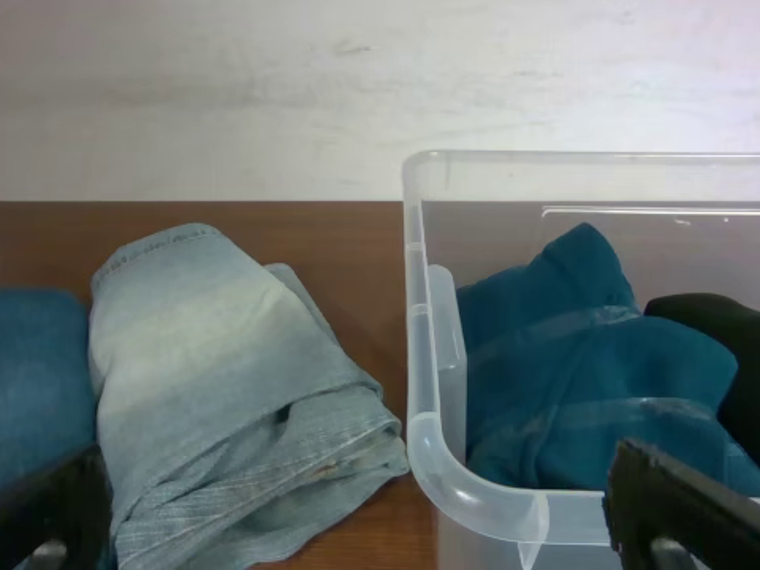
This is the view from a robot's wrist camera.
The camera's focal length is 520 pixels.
To centre the light jeans at 250,428 in view, should the wrist camera pan left or right? Answer in JSON. Answer: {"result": "left"}
Moving the container at 735,227 which way, right or left, would make it less off-centre in the picture? Answer in JSON. Answer: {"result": "left"}
